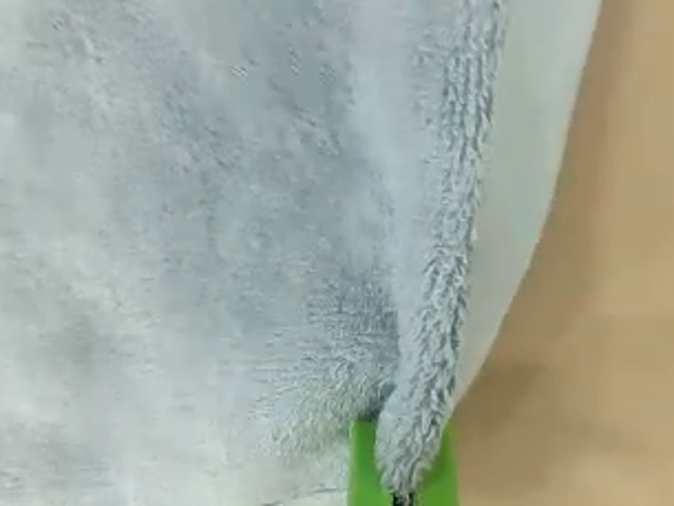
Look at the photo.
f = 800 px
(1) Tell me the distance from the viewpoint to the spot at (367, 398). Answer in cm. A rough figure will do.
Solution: Roughly 16 centimetres.
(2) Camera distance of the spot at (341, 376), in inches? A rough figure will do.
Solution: The camera is 6 inches from the spot at (341, 376).
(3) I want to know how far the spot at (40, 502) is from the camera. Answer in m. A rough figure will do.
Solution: I'd estimate 0.19 metres.
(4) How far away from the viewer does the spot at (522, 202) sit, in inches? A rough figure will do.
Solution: Looks like 6 inches.
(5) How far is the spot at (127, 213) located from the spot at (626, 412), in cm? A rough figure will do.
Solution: About 11 centimetres.
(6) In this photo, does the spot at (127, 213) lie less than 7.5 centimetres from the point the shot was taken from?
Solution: no
